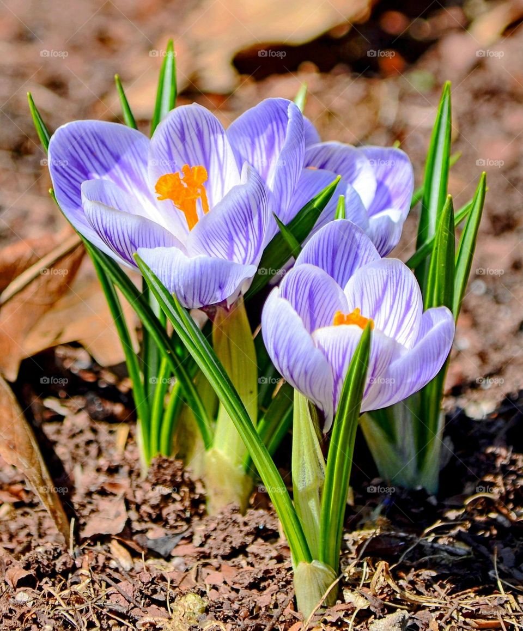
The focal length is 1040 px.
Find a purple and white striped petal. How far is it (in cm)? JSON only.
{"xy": [296, 352], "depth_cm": 21.1}
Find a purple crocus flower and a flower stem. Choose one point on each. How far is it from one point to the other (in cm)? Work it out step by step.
Purple crocus flower: at (183, 192), depth: about 24.2 cm
Flower stem: at (226, 432), depth: about 26.1 cm
Difference across the image: about 5.9 cm
Depth difference = 26.1 - 24.2 = 1.9 cm
Distance = sqrt(difference across the image^2 + depth difference^2) = sqrt(5.9^2 + 1.9^2) = 6.2 cm
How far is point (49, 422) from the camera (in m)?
0.31
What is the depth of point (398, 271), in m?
0.22
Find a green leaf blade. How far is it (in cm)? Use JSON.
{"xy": [233, 411], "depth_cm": 22.7}
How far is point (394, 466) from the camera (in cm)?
27.6
